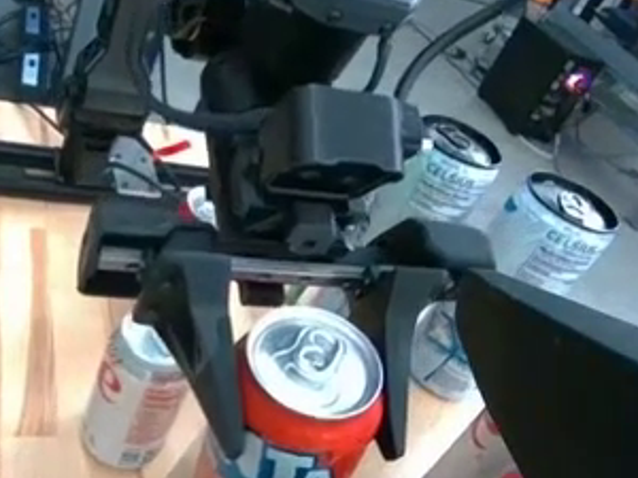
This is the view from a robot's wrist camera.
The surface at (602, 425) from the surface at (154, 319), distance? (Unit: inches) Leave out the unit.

9.1

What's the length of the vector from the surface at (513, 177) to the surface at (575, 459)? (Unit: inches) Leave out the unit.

123.7

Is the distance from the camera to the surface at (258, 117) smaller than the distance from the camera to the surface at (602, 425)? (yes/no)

no

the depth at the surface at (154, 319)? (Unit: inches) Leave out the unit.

11.6

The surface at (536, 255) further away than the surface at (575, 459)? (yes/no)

yes

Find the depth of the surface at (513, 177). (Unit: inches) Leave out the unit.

123.1

